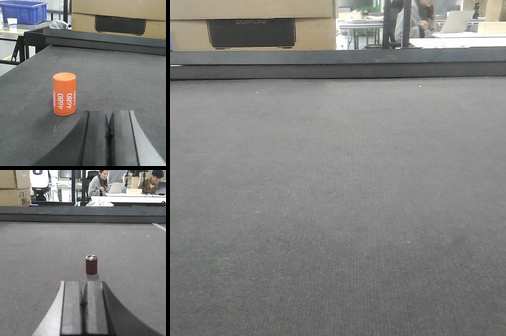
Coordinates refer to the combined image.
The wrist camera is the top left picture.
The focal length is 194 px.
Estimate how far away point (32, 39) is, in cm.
136.7
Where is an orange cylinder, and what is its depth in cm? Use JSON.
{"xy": [64, 93], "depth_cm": 38.3}
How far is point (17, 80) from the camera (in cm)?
55.7
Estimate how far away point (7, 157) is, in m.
0.290
